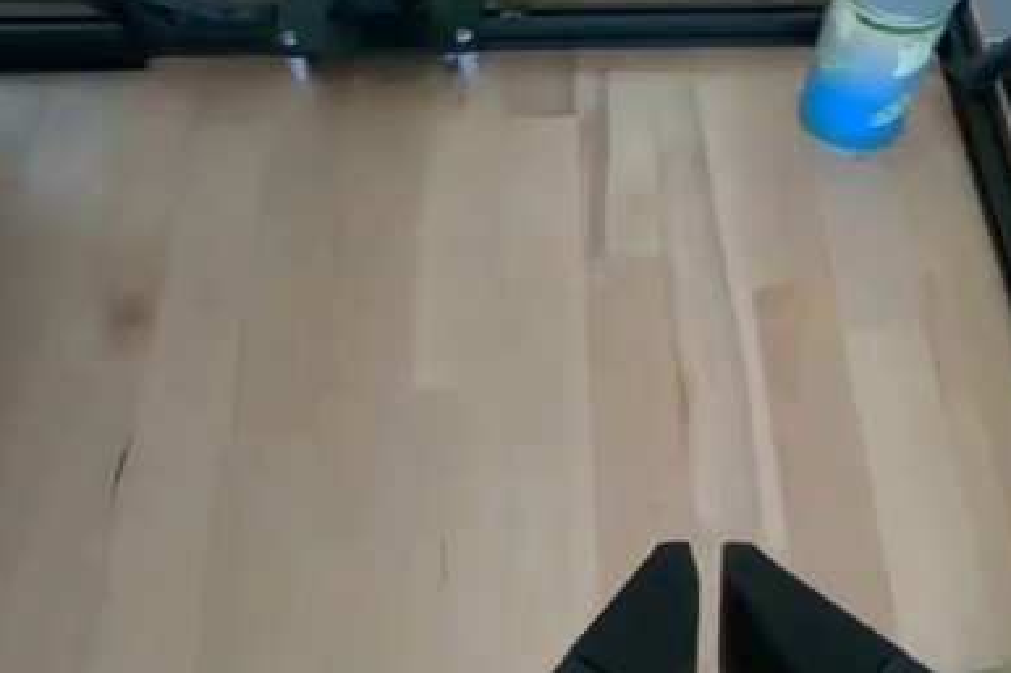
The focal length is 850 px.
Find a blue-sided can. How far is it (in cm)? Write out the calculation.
Pixel: (849, 98)
Endpoints: (819, 40), (923, 75)
Size in pixels = sqrt((923 - 819)^2 + (75 - 40)^2) = 110 px
True size: about 6.2 cm
Depth = focal length * true size / size in pixels = 850 * 6.2 / 110 = 47.9 cm
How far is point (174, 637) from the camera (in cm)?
39.3
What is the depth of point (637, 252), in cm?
48.9
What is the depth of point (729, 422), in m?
0.45
